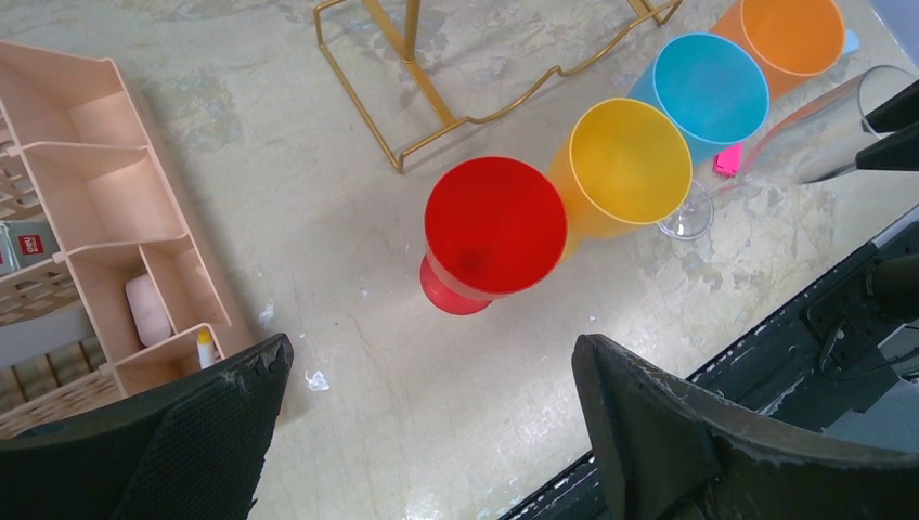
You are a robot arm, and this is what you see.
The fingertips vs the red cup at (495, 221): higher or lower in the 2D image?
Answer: The fingertips are lower in the 2D image.
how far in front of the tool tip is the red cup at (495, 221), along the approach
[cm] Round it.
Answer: The red cup at (495, 221): 17 centimeters.
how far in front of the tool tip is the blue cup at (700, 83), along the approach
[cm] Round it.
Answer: The blue cup at (700, 83): 26 centimeters.
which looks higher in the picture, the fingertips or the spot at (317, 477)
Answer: The fingertips are higher in the picture.
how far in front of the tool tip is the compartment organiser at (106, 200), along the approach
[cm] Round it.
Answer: The compartment organiser at (106, 200): 20 centimeters.
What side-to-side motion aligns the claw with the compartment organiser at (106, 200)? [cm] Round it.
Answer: My estimate is 28 centimeters to the left.
